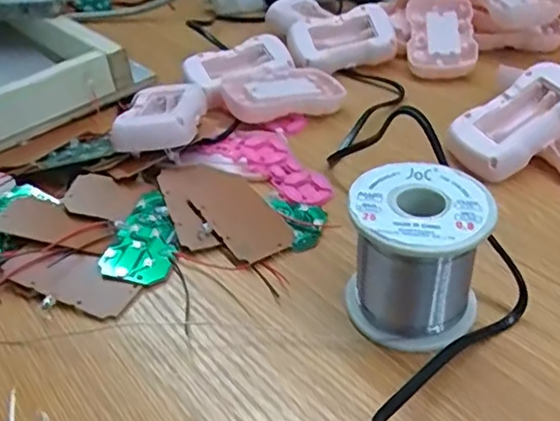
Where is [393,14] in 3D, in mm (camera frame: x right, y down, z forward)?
(104, -179, 558)

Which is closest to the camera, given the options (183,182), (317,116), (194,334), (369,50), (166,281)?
(194,334)

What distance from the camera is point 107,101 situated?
48.7 cm

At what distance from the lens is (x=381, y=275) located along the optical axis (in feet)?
0.921

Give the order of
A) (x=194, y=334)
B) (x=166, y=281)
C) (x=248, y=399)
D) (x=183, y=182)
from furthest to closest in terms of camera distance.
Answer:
(x=183, y=182) → (x=166, y=281) → (x=194, y=334) → (x=248, y=399)

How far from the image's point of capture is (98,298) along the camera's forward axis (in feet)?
1.041

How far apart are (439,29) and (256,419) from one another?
38.0cm

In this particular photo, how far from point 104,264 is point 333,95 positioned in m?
0.224

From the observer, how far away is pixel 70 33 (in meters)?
0.584

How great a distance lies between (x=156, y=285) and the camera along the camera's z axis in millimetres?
326

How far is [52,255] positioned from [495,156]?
265 mm

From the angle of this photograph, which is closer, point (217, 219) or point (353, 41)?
point (217, 219)

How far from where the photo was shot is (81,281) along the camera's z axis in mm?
324

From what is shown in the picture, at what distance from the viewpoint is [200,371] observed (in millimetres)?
276

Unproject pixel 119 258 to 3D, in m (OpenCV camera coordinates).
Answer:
(-0.088, 0.027, 0.334)

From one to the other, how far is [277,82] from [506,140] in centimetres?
17.9

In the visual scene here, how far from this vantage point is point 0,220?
1.156 ft

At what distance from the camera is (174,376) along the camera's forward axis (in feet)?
0.907

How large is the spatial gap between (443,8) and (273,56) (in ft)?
0.526

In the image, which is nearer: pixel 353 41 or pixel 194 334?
pixel 194 334

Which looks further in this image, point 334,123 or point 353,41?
point 353,41

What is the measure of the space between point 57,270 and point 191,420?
0.122 metres

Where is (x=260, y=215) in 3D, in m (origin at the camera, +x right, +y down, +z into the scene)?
(-0.011, 0.003, 0.360)
